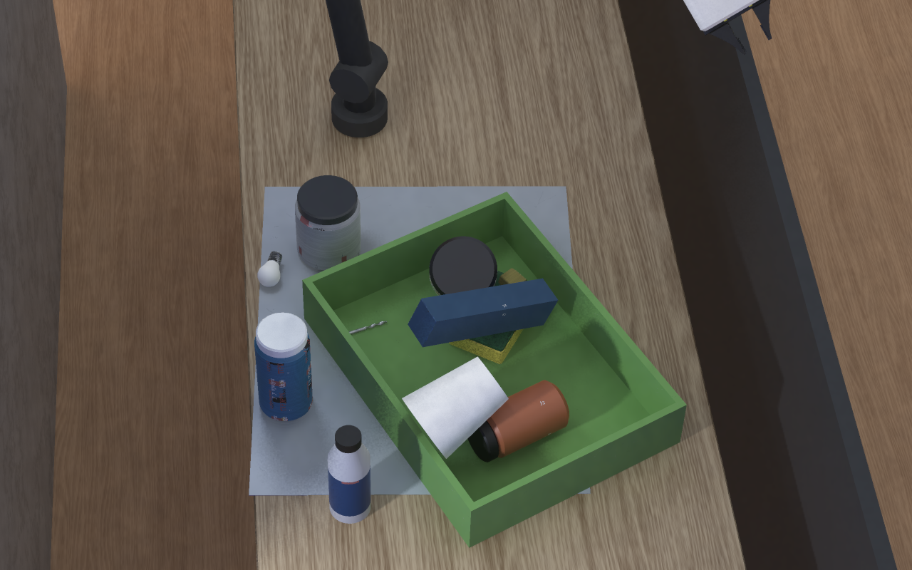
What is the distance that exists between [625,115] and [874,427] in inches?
39.72

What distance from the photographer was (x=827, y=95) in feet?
13.523

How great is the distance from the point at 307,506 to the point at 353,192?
16.78 inches

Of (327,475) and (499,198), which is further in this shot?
(499,198)

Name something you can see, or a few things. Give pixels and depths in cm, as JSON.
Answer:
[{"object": "bulb", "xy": [271, 270], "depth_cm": 260.9}]

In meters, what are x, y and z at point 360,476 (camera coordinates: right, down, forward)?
(-0.109, 0.218, 2.329)

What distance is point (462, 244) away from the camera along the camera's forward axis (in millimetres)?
2549

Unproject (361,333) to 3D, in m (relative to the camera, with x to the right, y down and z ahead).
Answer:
(-0.119, 0.061, 2.577)

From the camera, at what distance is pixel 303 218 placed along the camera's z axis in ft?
8.502

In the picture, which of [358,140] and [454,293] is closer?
[454,293]

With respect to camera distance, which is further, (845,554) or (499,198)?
(499,198)

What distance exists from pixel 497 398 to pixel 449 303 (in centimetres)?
14.3

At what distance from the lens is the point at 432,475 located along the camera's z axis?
2392 mm

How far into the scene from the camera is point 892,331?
3724mm

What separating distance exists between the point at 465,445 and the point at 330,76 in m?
0.575

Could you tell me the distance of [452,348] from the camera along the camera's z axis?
8.418 feet

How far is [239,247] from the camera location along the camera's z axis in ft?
12.532

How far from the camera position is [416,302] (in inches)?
102.87
